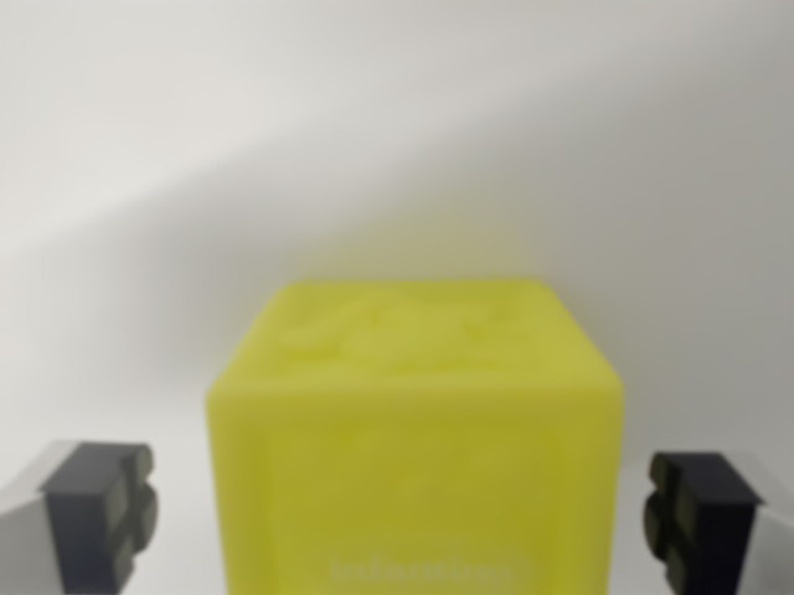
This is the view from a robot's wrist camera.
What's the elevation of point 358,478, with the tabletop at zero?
53 mm
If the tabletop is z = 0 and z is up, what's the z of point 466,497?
53 mm
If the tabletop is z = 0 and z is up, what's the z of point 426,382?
49 mm
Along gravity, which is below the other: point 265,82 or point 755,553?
point 265,82
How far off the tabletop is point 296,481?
53 mm
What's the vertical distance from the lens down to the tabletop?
127 mm
